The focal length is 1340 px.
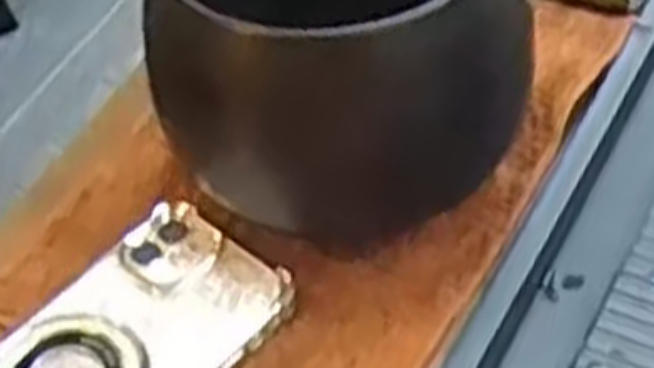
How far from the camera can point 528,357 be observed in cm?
52.9

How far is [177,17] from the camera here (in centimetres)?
50.0

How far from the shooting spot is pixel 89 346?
49.6 centimetres

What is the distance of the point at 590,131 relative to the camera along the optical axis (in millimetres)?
570

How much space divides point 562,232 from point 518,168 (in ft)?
0.106

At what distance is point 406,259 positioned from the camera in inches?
21.06

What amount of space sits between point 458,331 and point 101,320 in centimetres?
13.4

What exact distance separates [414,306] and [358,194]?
5.3cm

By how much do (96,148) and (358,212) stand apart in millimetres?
127

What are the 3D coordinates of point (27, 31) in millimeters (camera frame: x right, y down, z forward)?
(-346, -177, 1567)

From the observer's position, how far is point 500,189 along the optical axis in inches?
21.79

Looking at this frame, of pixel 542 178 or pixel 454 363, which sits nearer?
pixel 454 363

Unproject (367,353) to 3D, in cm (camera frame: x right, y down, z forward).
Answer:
(1.5, 6.4, 50.1)

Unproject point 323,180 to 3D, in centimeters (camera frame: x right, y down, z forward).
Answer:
(-0.1, -0.1, 52.6)

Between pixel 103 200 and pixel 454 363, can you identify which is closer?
pixel 454 363

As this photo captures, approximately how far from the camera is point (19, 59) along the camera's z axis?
1.562m

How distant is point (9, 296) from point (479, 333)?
18.9 centimetres

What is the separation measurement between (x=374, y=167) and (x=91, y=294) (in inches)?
4.75

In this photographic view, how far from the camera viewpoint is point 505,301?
0.517 meters

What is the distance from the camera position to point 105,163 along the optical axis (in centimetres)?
58.3
